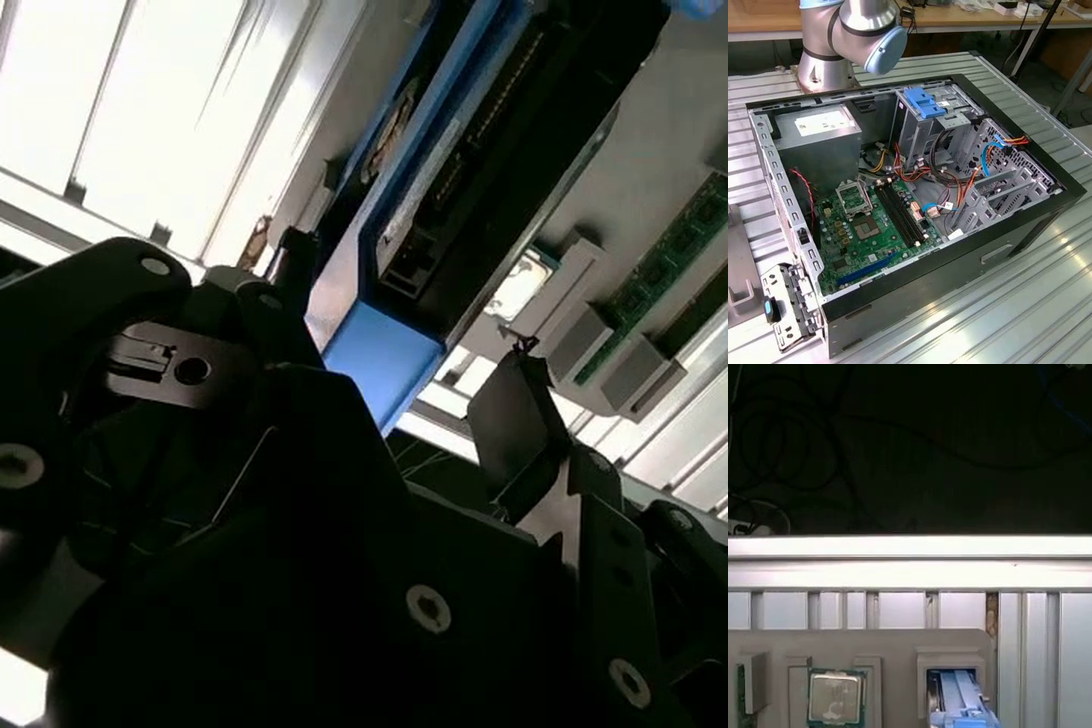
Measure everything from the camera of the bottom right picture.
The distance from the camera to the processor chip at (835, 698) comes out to eleven inches.
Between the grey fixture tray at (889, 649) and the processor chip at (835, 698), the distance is two inches.
